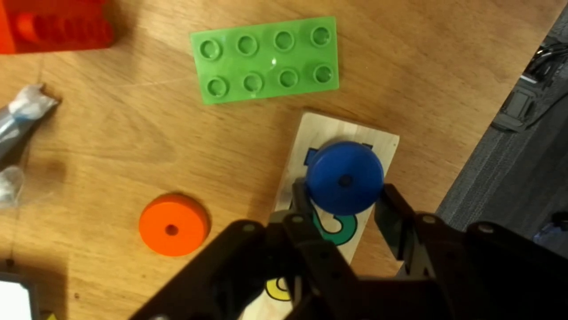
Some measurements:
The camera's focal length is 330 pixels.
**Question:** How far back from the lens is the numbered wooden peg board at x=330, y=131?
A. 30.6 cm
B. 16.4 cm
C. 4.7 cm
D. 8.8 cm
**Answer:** B

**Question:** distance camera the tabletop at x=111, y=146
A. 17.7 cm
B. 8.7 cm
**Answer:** A

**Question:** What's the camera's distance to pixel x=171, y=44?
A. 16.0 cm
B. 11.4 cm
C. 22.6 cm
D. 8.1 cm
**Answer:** A

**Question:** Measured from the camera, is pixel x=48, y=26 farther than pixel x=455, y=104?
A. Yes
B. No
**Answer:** B

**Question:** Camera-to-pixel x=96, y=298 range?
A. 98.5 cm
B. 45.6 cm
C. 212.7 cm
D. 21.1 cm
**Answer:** D

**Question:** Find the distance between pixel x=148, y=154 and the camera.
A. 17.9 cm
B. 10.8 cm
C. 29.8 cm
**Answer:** A

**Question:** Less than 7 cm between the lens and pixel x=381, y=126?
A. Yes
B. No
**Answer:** B

